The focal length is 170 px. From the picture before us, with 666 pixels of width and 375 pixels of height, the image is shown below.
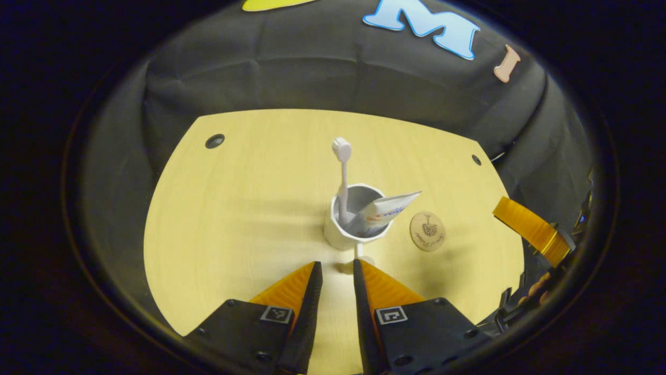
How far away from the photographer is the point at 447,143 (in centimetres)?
51.6

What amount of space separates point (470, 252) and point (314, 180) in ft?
1.406

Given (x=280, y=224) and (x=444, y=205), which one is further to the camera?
(x=444, y=205)

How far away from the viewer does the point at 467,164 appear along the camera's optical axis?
1.527 ft

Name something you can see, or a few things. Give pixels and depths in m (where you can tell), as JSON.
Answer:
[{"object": "cup", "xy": [350, 230]}, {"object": "coaster", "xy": [427, 231], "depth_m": 0.310}]

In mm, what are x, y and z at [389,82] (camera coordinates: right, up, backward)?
(191, 407, -455)

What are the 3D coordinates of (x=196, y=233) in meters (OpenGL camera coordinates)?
(-0.277, -0.103, -0.250)

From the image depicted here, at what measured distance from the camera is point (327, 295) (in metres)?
0.230

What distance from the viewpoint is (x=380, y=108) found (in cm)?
54.0

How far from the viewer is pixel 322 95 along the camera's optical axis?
0.502 meters

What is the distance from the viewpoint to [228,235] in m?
0.262

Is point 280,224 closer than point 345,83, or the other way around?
point 280,224

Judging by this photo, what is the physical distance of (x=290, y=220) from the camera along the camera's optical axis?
0.972 ft

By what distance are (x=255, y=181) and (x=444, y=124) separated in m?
0.741

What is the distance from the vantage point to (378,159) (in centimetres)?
41.3

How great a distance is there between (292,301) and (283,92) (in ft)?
2.019

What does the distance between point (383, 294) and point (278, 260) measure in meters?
0.215

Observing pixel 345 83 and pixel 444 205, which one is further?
pixel 345 83
